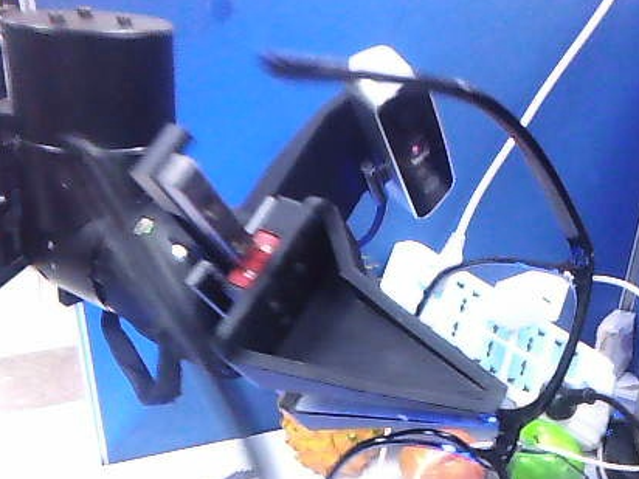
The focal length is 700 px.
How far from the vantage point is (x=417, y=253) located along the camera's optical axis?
0.65 metres

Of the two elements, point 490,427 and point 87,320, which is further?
point 87,320

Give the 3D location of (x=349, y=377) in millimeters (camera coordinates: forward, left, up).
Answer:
(209, -9, -41)

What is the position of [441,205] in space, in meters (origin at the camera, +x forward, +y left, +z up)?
(0.662, -0.115, 0.032)

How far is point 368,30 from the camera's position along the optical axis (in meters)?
0.57

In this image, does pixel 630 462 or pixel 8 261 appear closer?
pixel 8 261

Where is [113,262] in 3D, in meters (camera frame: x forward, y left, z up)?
(0.264, 0.075, -0.009)

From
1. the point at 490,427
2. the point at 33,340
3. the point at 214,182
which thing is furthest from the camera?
the point at 33,340

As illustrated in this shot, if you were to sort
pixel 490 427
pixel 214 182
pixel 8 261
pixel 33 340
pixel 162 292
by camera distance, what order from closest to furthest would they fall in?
pixel 490 427
pixel 162 292
pixel 8 261
pixel 214 182
pixel 33 340

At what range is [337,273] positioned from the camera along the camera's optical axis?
0.746 ft

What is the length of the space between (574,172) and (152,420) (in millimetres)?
482

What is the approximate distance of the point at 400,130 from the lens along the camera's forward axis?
261 mm

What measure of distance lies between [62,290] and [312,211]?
13.2cm

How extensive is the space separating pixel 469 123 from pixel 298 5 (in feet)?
0.61

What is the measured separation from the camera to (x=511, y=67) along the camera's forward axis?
62.9cm

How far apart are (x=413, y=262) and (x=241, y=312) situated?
444 mm

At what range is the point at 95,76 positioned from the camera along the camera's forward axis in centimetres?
25.8

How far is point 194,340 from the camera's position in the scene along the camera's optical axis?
0.23 m

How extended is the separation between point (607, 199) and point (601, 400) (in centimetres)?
23.2

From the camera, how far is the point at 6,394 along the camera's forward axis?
196.9cm

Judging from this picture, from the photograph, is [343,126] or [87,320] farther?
[87,320]

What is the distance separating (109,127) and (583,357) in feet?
1.90

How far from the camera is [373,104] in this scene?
0.25m
